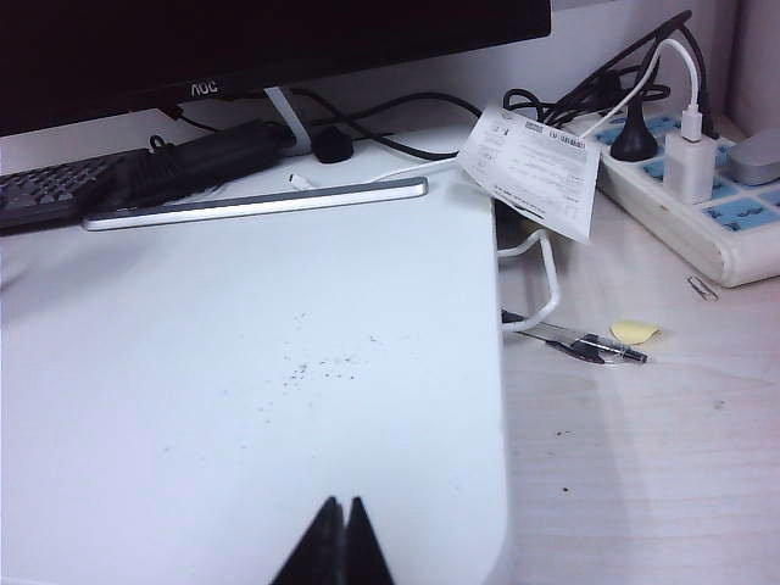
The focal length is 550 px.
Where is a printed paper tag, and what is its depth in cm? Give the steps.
Location: (533, 166)
Edge pixels: (464, 143), (593, 195)
Apparent size = √((593 − 464)² + (195 − 143)²) = 139 px
Real size ≈ 10.3 cm
Distance from the camera = focal length × real size ÷ apparent size = 550 × 10.3 ÷ 139 = 40.8 cm
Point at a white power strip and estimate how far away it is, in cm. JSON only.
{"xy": [719, 219], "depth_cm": 36.2}
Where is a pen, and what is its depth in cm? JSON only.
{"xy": [579, 345], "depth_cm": 33.6}
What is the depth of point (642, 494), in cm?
25.0
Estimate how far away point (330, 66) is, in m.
0.425
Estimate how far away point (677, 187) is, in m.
0.388
